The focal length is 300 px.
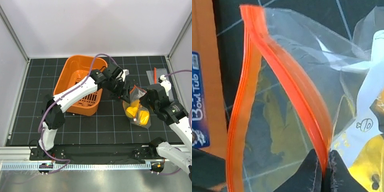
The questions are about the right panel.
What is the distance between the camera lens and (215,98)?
418 mm

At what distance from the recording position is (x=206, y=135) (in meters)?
0.388

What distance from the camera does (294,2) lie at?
1.330 feet

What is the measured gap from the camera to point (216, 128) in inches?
16.09

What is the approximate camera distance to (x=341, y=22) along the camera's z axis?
0.371 metres

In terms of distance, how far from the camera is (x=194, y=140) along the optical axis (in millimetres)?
370

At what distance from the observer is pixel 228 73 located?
0.460 m

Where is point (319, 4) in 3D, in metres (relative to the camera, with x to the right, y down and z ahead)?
(0.041, -0.116, 0.387)

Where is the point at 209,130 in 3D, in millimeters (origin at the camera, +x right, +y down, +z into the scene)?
(-99, 45, 396)

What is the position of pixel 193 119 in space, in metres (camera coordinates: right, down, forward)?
(-0.111, 0.029, 0.375)

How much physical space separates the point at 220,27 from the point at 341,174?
40.4cm

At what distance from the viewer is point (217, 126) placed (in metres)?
0.411

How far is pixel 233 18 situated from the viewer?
458 millimetres
